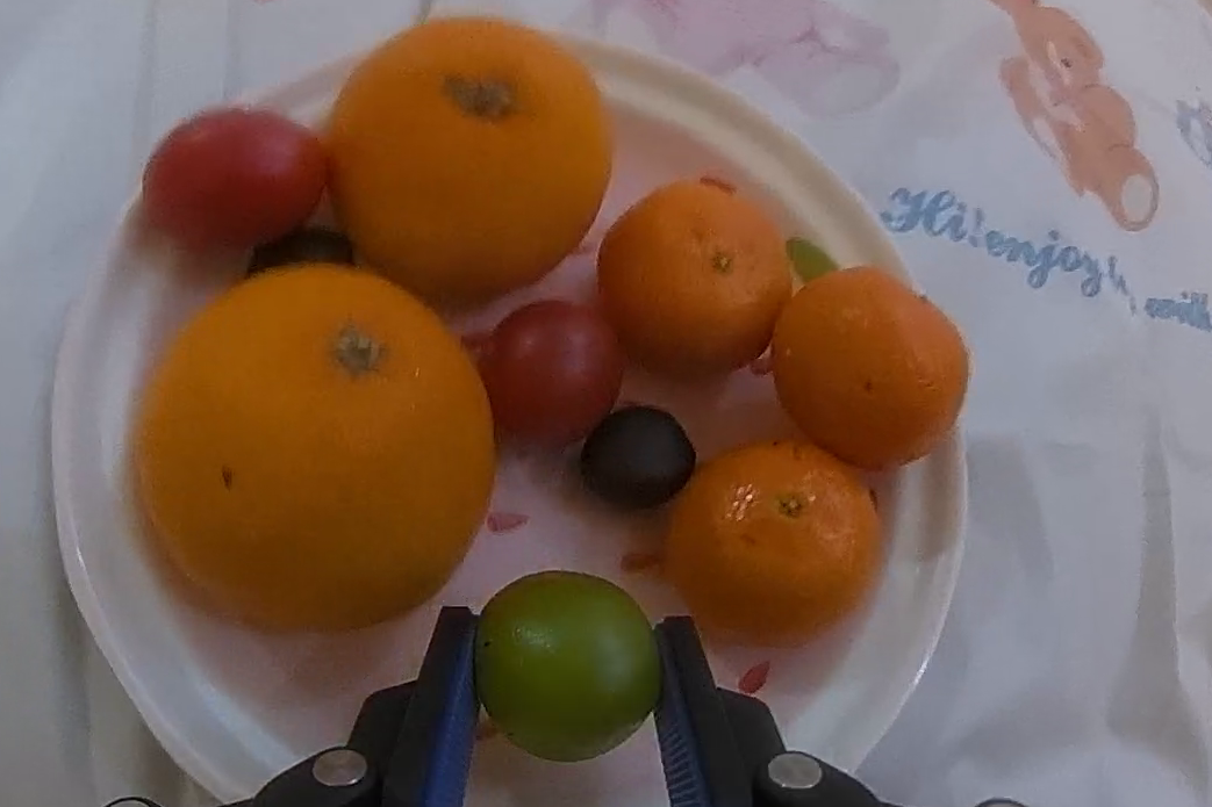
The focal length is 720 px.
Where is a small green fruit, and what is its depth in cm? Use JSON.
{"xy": [566, 682], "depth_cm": 10.5}
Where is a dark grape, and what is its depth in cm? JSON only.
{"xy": [638, 459], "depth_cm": 14.7}
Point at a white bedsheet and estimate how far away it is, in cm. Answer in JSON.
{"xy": [1083, 639], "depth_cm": 16.3}
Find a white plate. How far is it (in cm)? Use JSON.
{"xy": [932, 523], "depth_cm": 14.7}
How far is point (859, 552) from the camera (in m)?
0.131
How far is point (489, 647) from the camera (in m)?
0.109
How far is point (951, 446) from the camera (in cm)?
15.1
